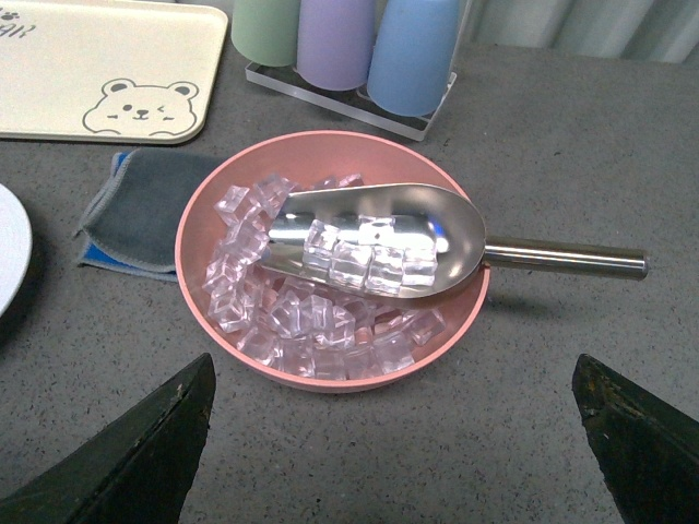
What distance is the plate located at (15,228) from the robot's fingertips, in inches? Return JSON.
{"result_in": 14.0}

